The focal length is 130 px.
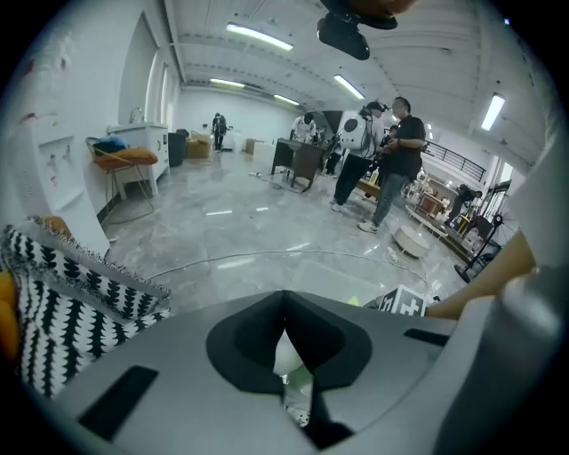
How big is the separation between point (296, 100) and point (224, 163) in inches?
189.38

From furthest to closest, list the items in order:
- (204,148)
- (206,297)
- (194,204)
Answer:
(204,148), (194,204), (206,297)

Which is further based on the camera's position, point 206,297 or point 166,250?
point 166,250

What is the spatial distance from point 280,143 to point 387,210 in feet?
7.441

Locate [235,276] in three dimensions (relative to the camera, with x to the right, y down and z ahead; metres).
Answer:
(-0.265, 0.294, 0.696)

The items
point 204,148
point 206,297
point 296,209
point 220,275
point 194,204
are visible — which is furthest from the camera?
point 204,148

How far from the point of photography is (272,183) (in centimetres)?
233.1

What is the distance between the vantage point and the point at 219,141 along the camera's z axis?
483.7 centimetres

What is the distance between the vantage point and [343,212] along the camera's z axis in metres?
1.854

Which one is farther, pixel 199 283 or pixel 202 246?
pixel 202 246

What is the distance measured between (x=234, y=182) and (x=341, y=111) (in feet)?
18.808

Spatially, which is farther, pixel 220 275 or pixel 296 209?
pixel 296 209

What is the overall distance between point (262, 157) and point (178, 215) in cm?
363.5

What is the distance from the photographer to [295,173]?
2297 millimetres

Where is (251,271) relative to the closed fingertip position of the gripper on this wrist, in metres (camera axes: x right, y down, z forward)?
(-0.194, 0.225, 0.640)

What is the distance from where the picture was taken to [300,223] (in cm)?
134.5

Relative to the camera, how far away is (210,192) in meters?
1.539

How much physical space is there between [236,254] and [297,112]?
705.8 centimetres

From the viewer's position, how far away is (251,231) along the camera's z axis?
41.99 inches

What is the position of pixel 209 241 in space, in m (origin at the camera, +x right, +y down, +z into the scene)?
(-0.516, 0.121, 0.872)

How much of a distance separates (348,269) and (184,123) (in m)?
6.823

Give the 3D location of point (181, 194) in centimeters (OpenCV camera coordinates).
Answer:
(-120.5, -35.7, 136.4)

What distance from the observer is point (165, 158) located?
1.587 m

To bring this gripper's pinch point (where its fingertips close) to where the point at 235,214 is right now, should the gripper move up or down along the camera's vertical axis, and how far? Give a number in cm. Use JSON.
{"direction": "up", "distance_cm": 14.3}

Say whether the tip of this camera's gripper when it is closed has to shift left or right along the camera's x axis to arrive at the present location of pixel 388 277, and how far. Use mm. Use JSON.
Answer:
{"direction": "right", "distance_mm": 869}

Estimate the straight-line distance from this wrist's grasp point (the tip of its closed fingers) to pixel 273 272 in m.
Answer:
0.716

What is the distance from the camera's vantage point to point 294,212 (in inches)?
59.41
